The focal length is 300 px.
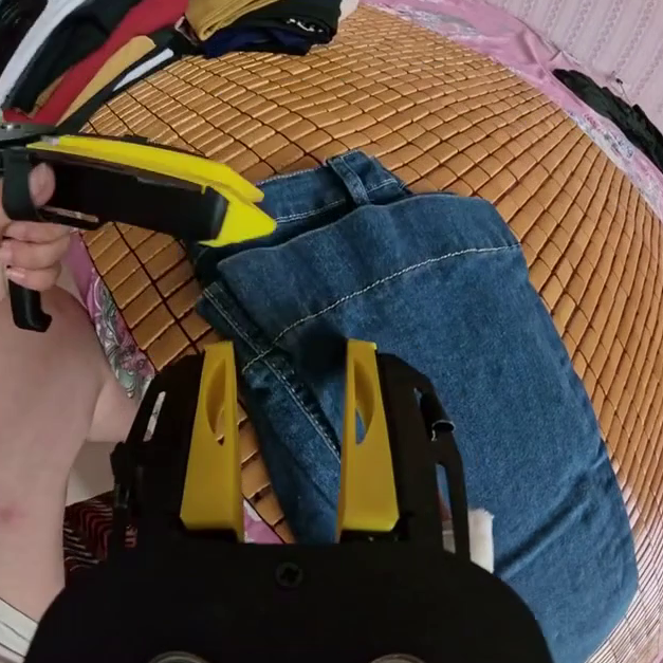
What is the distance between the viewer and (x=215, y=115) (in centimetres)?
35.7

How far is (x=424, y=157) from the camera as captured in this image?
0.360 meters

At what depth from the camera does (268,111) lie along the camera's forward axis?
362 millimetres

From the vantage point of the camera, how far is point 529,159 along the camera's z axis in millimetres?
396

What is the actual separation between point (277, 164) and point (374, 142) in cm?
14.4

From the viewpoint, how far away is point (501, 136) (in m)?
0.401

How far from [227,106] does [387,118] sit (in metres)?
0.246

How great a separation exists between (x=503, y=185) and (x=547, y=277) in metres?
0.146

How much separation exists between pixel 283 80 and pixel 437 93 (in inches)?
10.79

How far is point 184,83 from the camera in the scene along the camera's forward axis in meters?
0.386

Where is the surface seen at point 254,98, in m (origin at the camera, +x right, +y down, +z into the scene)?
(-0.109, -0.369, 0.372)

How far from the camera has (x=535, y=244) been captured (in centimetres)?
34.3

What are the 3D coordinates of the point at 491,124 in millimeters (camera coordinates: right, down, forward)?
(293, -360, 411)

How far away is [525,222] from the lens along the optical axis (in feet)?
1.154

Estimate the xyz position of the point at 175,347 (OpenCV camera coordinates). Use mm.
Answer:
(-145, 14, 248)

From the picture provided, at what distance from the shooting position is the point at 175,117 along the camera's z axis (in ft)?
1.156
